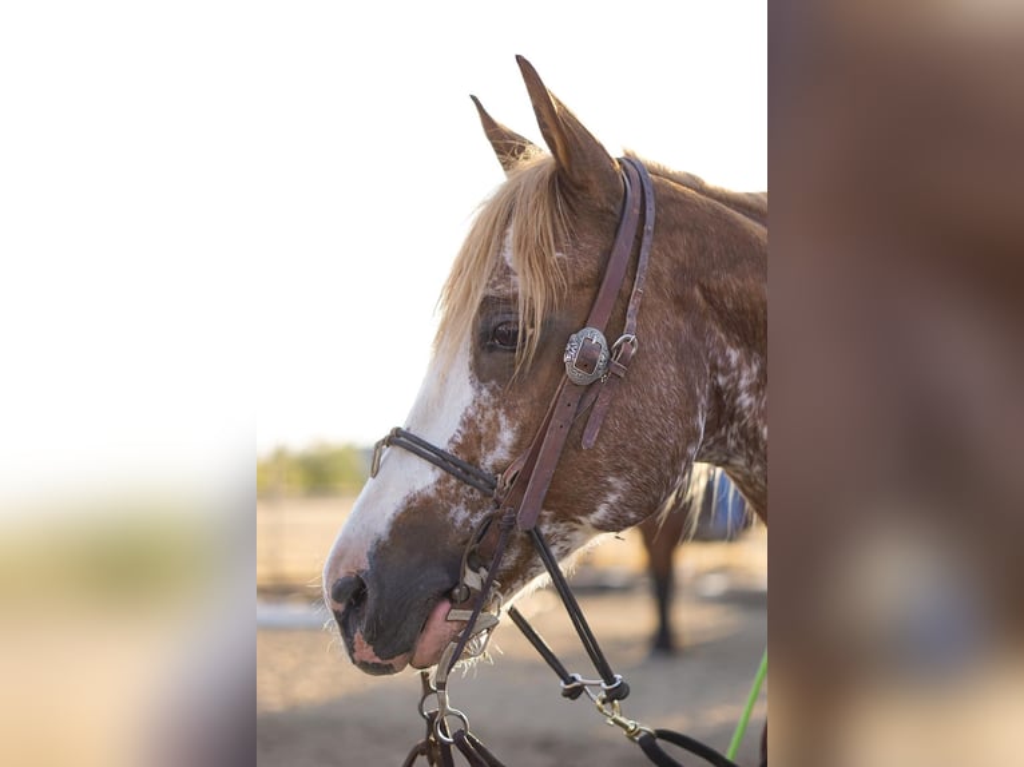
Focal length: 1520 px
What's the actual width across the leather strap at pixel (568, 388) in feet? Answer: 0.1
